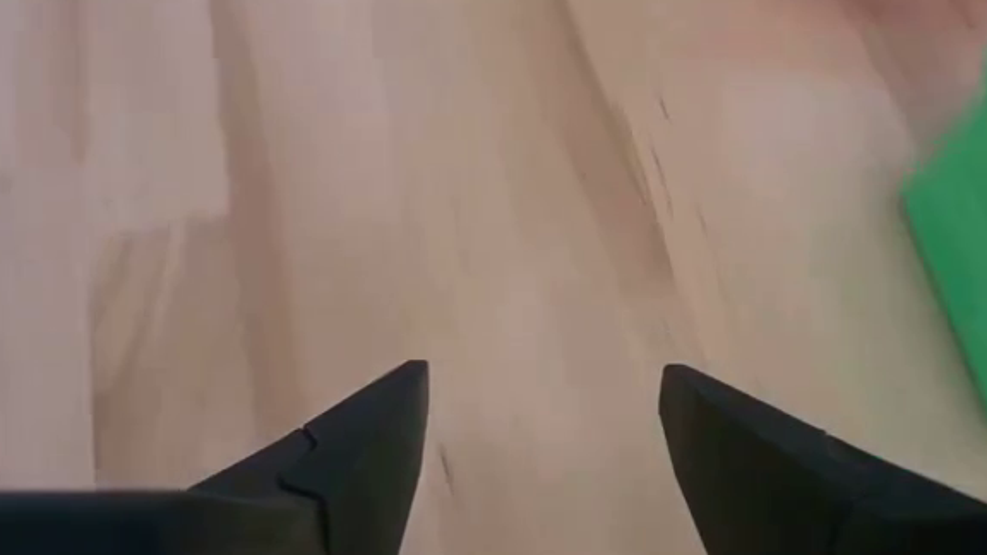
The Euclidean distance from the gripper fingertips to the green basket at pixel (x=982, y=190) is fifteen centimetres.
